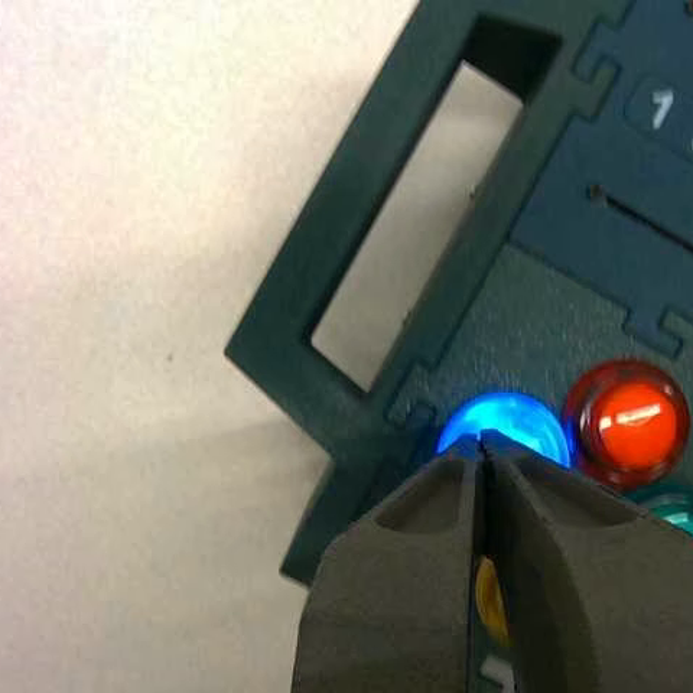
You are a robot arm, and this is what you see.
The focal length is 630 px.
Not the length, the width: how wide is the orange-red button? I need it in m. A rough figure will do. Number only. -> 0.03
